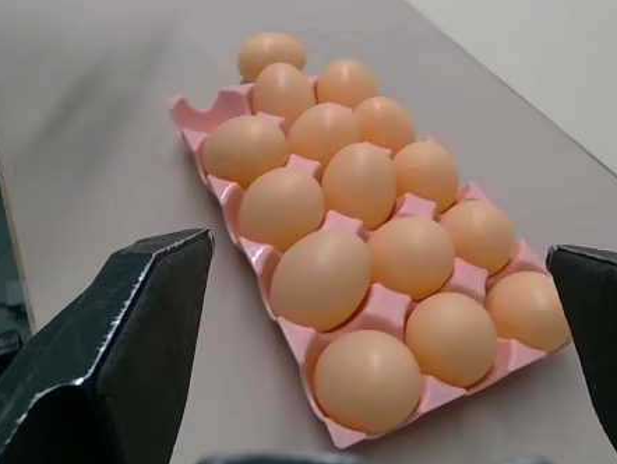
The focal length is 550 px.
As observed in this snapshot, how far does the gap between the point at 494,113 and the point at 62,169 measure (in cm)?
31.0

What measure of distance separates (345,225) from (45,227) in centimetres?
15.1

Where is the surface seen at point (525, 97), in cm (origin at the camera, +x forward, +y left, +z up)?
(44.9, -18.2, 11.3)

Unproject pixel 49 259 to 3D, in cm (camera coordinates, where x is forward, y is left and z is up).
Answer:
(27.2, 12.3, -1.3)

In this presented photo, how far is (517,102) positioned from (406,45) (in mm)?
115

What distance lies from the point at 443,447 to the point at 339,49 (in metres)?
0.35

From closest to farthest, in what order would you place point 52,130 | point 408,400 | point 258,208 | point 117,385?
point 117,385
point 408,400
point 258,208
point 52,130

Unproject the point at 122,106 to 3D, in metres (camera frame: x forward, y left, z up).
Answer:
(0.369, 0.122, 0.082)

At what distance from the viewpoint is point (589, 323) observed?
86 millimetres

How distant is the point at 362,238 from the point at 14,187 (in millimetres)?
187

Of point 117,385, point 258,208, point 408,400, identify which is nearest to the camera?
point 117,385

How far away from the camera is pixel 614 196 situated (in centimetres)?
36.6

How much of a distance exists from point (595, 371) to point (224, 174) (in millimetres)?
223

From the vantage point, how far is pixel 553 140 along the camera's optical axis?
407mm

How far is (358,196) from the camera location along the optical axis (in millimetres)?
271

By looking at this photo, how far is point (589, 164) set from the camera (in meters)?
0.39

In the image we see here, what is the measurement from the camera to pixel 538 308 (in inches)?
9.30

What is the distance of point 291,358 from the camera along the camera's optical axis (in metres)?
0.25

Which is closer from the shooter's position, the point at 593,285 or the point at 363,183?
the point at 593,285

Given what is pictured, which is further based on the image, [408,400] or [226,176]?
[226,176]

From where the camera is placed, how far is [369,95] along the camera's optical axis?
35.8 cm

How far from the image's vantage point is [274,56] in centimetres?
38.1

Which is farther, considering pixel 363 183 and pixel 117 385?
pixel 363 183
